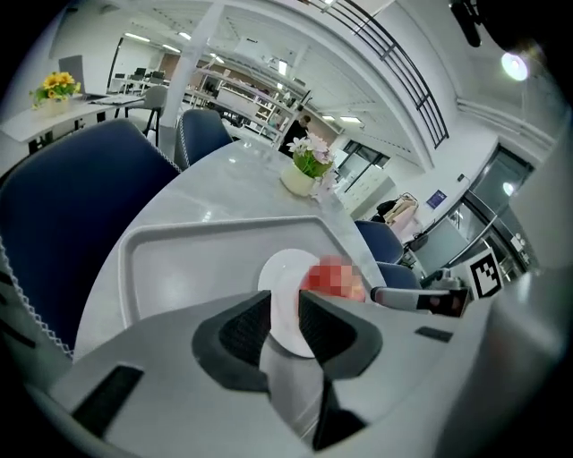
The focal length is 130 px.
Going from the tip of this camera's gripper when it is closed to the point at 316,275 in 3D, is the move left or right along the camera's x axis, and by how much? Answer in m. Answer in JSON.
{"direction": "right", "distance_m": 0.025}

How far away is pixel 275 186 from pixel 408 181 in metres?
4.485

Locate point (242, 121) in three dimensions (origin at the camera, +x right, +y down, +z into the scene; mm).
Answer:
(-1572, -3720, 3899)

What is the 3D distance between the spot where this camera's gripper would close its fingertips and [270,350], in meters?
0.091

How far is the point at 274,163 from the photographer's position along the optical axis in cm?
60.5

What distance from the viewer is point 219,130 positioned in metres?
0.486

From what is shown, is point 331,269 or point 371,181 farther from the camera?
point 371,181

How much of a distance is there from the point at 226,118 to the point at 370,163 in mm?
5335

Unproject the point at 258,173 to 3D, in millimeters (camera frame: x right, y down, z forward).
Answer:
(-99, -186, 441)

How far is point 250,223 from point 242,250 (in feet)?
0.171

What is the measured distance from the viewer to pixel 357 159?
465.3cm

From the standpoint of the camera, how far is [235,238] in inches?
8.06

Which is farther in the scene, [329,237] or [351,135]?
[351,135]

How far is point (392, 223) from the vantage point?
8.785ft

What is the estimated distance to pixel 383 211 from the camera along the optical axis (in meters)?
2.951

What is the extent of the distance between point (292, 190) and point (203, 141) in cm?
36.0

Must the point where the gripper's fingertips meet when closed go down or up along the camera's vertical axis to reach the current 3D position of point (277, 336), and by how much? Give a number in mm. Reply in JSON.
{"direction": "down", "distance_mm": 72}

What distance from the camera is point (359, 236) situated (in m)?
0.581

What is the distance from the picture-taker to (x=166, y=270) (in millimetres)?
117

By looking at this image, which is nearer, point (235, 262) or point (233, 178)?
point (235, 262)

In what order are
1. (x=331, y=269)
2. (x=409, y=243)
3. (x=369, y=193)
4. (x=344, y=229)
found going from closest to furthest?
1. (x=331, y=269)
2. (x=344, y=229)
3. (x=409, y=243)
4. (x=369, y=193)

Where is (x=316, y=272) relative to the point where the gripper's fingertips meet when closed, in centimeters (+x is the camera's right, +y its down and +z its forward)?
(2.5, -0.2, 3.7)

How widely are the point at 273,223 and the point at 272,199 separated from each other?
0.120 m

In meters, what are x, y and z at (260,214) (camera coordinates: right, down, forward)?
(-0.061, -0.029, 0.299)

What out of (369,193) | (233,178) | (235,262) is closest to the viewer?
(235,262)

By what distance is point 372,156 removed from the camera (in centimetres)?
450.5

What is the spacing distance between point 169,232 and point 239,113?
2565 mm
